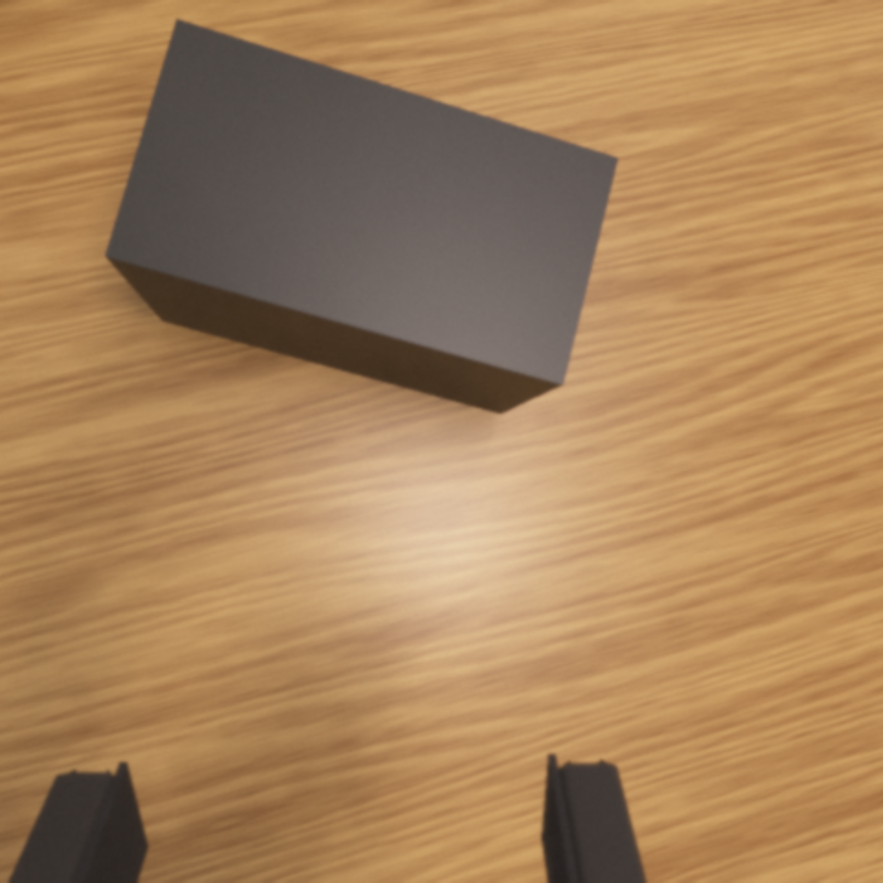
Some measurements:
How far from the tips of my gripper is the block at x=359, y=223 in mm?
112 mm
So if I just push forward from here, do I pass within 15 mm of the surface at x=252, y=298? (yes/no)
no
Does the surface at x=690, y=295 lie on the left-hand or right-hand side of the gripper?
right
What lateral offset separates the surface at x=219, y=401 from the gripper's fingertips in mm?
left by 43 mm
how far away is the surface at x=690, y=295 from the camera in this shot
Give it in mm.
246 mm
